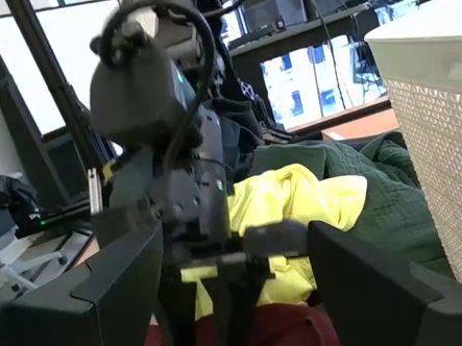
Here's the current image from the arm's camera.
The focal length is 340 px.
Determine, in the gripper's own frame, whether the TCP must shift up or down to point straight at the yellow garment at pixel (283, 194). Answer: down
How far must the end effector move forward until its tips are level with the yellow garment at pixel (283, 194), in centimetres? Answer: 22
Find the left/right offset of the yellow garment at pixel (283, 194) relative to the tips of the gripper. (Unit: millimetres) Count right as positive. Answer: 64
